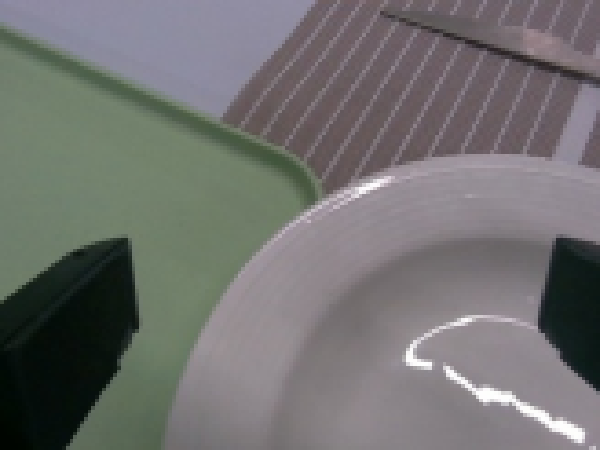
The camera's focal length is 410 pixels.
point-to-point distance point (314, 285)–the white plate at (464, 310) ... 5.9 cm.
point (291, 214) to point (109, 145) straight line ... 10.3 cm.
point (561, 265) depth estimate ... 8.3 cm.
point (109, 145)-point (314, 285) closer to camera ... Point (314, 285).
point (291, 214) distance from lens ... 18.3 cm.
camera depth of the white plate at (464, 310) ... 15.3 cm.
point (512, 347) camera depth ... 14.9 cm.
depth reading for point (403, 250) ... 14.6 cm.
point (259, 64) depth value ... 22.5 cm.
